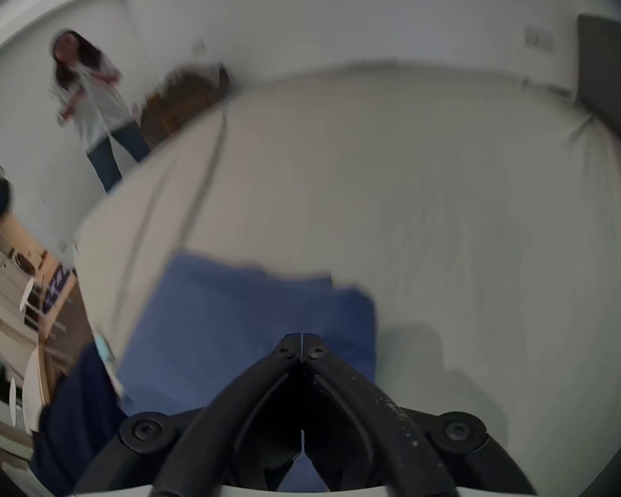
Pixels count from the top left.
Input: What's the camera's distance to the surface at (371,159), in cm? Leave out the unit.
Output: 30.3
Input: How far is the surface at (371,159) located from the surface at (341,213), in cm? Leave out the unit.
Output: 11.3
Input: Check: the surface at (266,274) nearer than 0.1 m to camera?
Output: Nope
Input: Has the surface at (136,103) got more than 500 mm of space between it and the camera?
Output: Yep
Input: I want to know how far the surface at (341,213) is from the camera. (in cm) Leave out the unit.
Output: 25.6
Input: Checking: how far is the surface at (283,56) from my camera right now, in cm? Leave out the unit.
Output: 107.5
